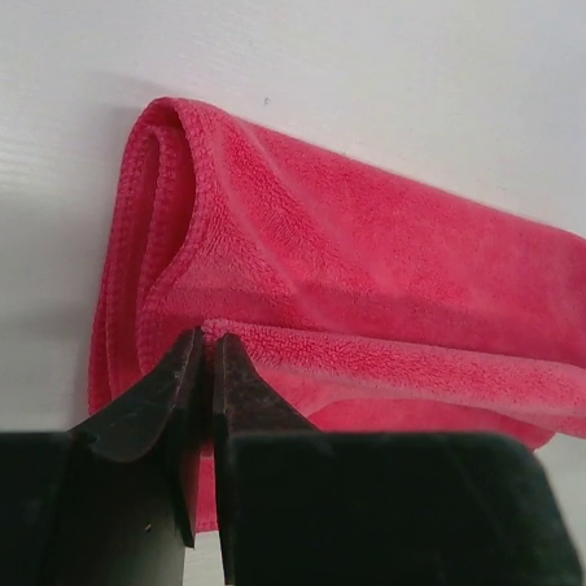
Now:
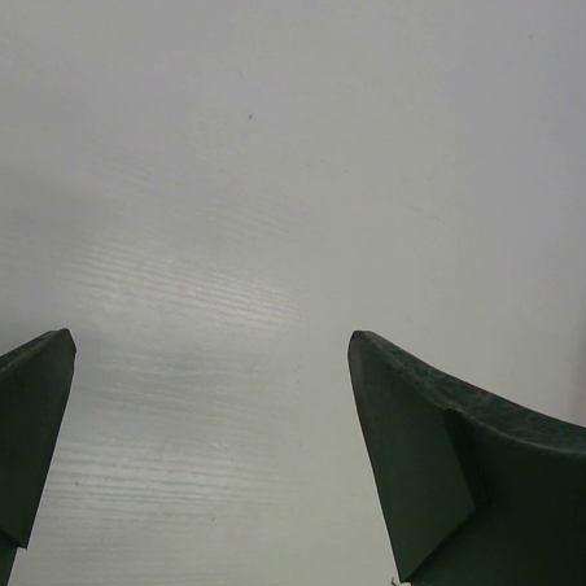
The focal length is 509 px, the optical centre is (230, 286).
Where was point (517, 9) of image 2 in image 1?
out of view
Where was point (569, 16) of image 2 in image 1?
out of view
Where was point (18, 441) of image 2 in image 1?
on the gripper
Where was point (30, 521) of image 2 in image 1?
on the gripper
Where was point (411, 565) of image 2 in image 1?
on the gripper
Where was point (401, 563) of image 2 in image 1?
on the gripper
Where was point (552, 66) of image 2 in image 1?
out of view
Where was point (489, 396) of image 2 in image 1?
on the gripper
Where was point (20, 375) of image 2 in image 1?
on the gripper
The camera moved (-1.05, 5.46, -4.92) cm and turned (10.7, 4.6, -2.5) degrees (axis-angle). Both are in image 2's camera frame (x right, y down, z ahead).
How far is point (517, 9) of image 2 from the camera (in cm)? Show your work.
Same point in image 1: out of view, so can't triangulate
Depth by eye ≈ 40.9 cm
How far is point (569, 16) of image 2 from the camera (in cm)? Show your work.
Same point in image 1: out of view, so can't triangulate
Depth by eye ≈ 45.5 cm
